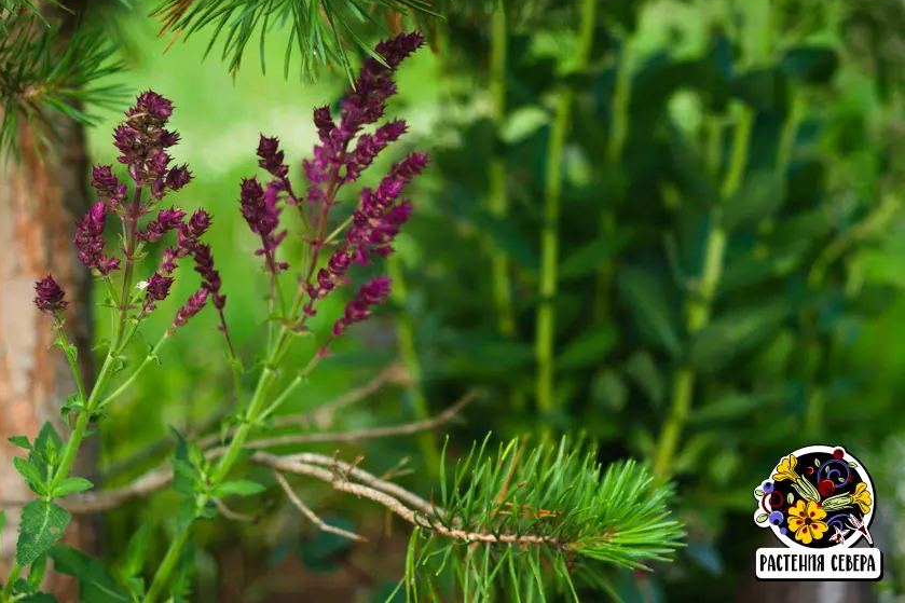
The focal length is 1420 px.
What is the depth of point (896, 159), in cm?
112.8
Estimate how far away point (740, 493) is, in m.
1.044
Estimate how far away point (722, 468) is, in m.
1.040
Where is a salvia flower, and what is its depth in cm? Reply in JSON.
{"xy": [357, 119], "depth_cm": 64.1}
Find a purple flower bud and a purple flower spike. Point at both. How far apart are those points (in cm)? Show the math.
Purple flower bud: pixel (94, 240), depth ≈ 62.6 cm
Purple flower spike: pixel (150, 145), depth ≈ 62.0 cm
Gap across the image ≈ 4.9 cm
Depth gap = 62.6 − 62.0 = 0.6 cm
Distance = √(gap across the image² + depth gap²) = √(4.9² + 0.6²) = 4.9 cm
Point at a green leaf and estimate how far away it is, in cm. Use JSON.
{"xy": [736, 334], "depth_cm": 100.1}
